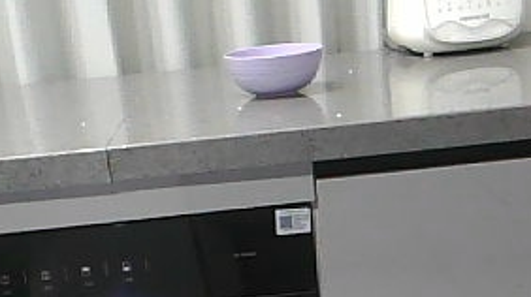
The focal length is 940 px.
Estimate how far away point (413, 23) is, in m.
1.468
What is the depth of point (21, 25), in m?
1.620
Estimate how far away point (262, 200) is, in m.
1.084
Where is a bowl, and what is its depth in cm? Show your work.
Location: (273, 72)
Endpoints: (228, 70), (317, 70)
Size in the image = 317 - 228 = 89 px
True size ≈ 11.7 cm
Depth = focal length × true size / size in the image = 940 × 11.7 / 89 = 123.6 cm
